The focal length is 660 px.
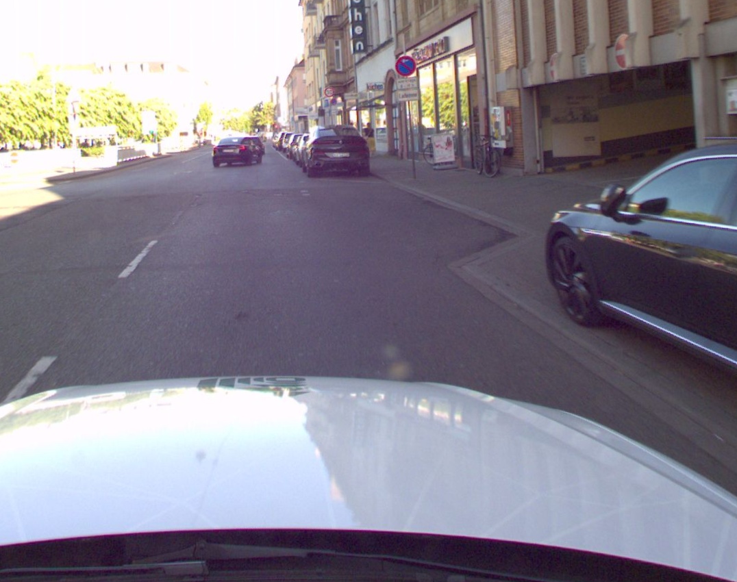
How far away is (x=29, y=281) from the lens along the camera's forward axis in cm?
690

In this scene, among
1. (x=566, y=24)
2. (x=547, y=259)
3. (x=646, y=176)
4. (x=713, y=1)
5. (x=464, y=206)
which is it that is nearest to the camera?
(x=646, y=176)

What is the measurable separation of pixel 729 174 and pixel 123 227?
9082 millimetres

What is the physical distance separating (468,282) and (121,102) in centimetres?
6741

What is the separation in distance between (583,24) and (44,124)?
166ft

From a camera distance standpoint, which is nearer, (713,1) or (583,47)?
(713,1)

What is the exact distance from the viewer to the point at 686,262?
4061 millimetres

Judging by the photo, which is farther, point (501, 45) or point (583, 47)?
point (501, 45)

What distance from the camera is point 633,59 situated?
1118cm

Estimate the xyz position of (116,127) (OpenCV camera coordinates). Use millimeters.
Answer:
(-23294, -14274, 57051)

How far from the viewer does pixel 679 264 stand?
13.3 feet

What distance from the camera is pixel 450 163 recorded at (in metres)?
22.4

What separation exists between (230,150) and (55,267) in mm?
22998

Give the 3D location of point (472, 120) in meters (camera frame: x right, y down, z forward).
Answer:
(3.14, -5.20, 20.88)

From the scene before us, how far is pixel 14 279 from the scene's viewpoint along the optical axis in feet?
22.9

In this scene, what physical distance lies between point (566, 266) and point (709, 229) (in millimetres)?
1750

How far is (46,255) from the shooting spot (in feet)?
27.4

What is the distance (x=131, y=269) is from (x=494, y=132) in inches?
480

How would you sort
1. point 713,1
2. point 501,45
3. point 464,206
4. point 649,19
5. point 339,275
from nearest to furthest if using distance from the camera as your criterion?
1. point 339,275
2. point 713,1
3. point 649,19
4. point 464,206
5. point 501,45

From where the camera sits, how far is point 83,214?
42.9ft

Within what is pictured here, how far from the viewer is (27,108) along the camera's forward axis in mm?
50228

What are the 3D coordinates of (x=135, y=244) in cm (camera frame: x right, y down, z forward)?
(-327, -59, 900)

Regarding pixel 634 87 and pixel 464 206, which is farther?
pixel 634 87
